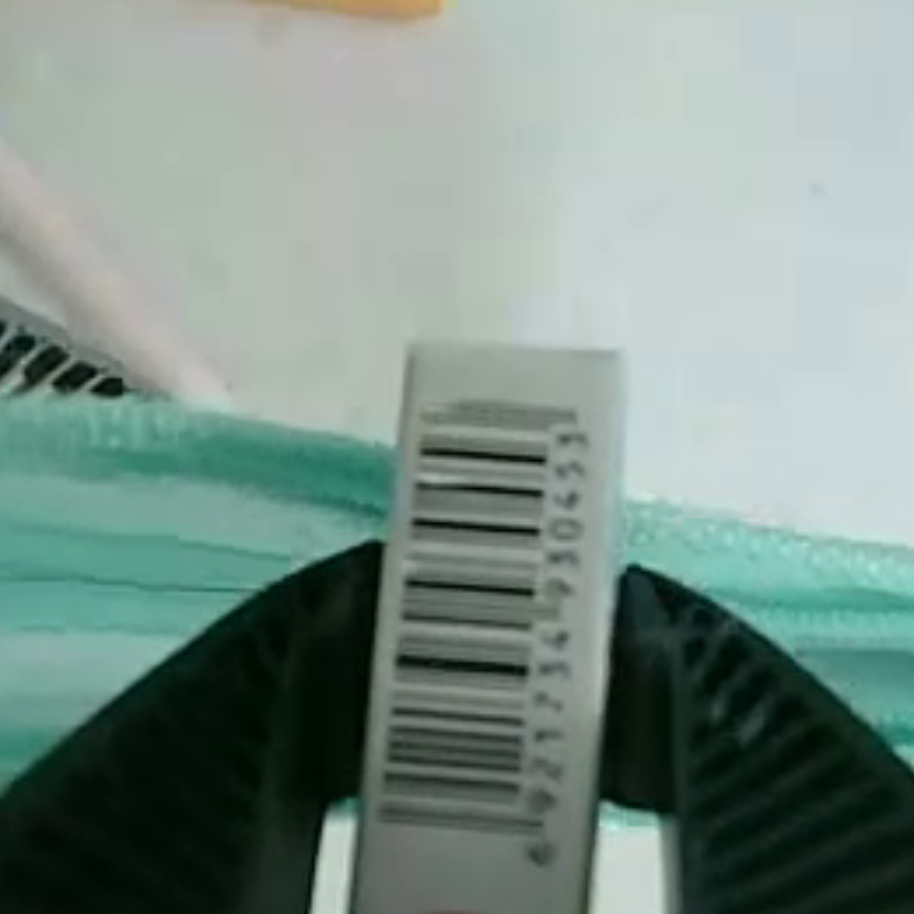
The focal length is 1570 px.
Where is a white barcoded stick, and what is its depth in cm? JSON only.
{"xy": [499, 775], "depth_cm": 11.5}
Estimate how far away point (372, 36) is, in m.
0.37
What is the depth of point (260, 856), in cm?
9.7
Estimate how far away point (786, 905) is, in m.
0.09
